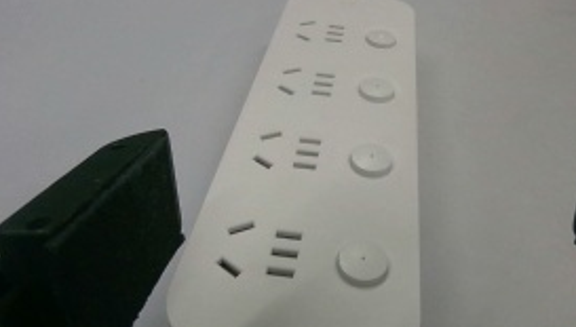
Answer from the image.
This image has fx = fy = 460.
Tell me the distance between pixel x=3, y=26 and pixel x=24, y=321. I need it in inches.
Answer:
11.2in
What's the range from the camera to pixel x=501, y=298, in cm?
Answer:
15.1cm
